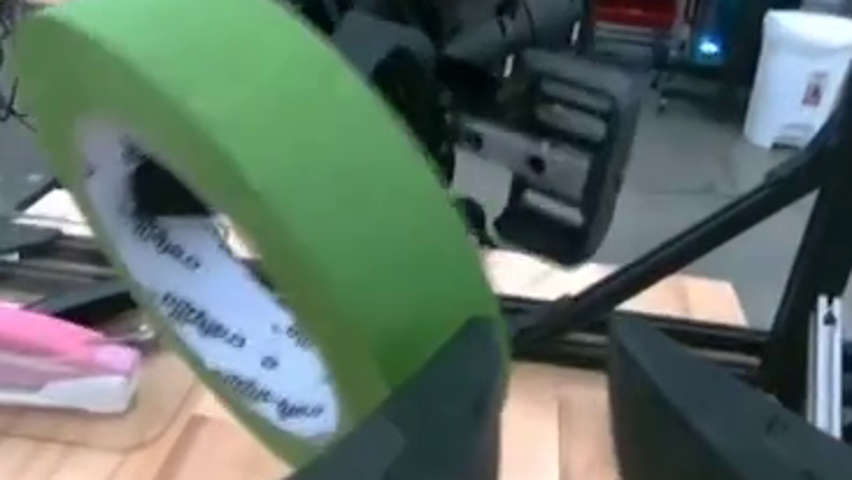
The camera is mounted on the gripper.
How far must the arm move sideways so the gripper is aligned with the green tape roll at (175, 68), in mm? 56 millimeters to the left or so.
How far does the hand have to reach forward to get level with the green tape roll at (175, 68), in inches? I'd say 0.5 inches.
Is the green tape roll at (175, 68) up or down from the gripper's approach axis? Go up.
